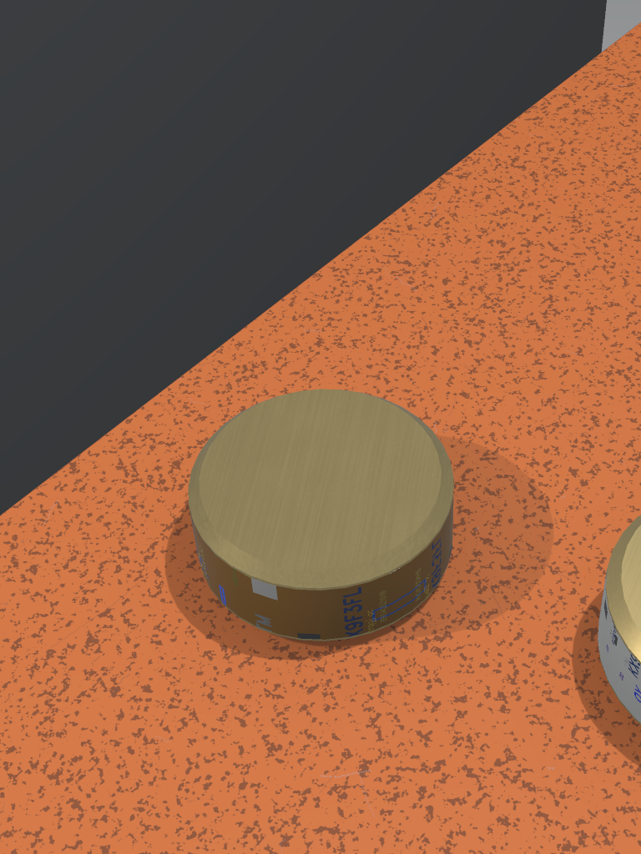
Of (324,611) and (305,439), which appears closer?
(324,611)

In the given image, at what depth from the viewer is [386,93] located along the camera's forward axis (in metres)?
1.01

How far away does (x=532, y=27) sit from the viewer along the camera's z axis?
1.13m

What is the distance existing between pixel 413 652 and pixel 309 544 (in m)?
0.05

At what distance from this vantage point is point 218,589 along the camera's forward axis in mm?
443

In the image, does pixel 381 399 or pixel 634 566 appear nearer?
pixel 634 566

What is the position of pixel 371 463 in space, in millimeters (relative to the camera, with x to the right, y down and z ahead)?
(16, 12, 444)

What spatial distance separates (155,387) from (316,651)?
1.794ft

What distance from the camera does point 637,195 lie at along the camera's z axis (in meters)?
0.59

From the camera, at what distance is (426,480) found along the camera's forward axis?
0.44 metres

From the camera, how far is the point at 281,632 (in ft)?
1.43

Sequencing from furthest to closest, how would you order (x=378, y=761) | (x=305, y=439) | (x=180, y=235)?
1. (x=180, y=235)
2. (x=305, y=439)
3. (x=378, y=761)

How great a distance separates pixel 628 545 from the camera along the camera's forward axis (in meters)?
0.42

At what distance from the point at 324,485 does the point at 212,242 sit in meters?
0.52

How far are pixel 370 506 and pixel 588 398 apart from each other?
118 millimetres

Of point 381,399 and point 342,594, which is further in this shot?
point 381,399

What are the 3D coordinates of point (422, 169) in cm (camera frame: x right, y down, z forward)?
(8.1, -20.4, 110.2)

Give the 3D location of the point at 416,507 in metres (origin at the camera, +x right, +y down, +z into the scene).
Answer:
(0.030, 0.025, 0.431)

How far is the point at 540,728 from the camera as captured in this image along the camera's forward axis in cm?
41.4

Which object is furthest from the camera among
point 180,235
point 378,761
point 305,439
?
point 180,235

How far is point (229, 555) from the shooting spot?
0.42m

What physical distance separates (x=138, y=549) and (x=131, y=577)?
0.01m

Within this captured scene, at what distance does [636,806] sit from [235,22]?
1.968 ft
